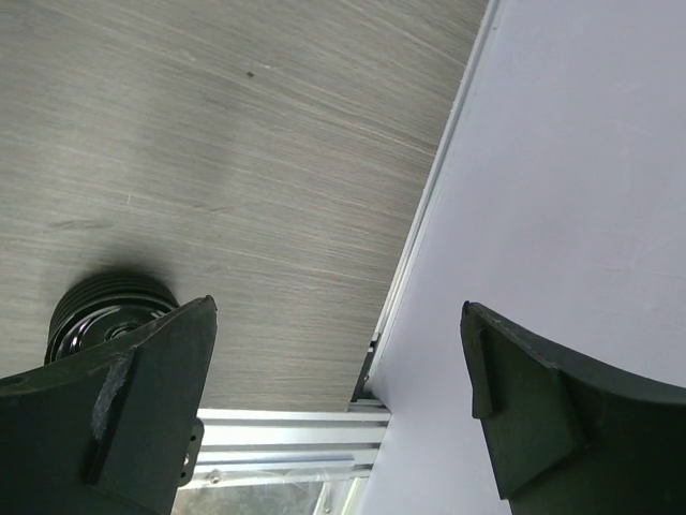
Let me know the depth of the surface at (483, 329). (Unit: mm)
123
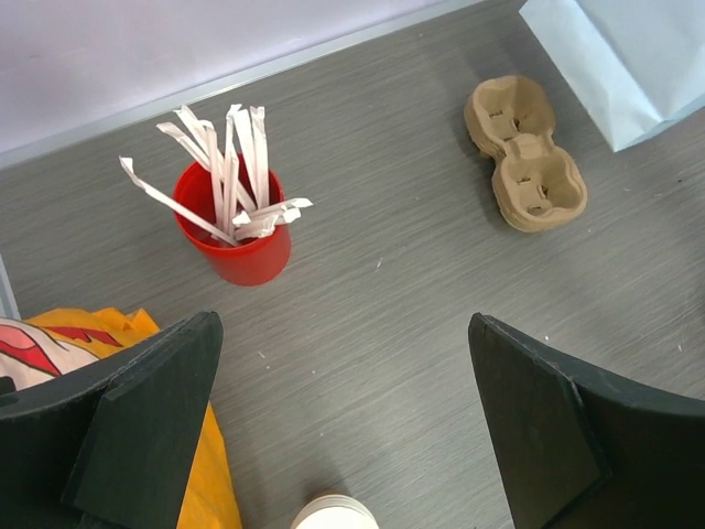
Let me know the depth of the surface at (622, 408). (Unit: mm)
66
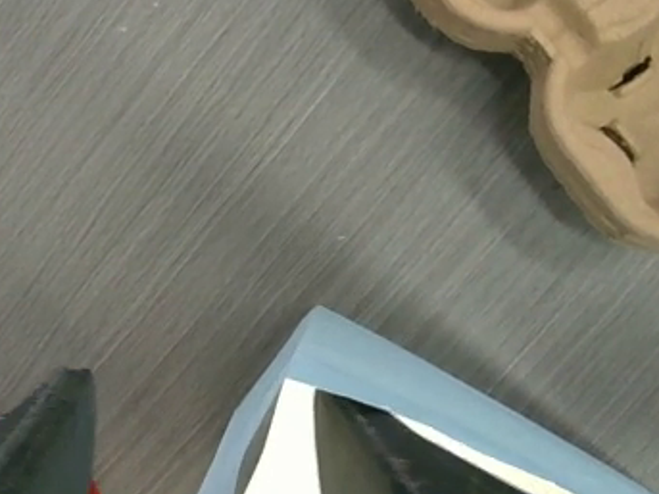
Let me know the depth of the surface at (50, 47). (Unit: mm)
393
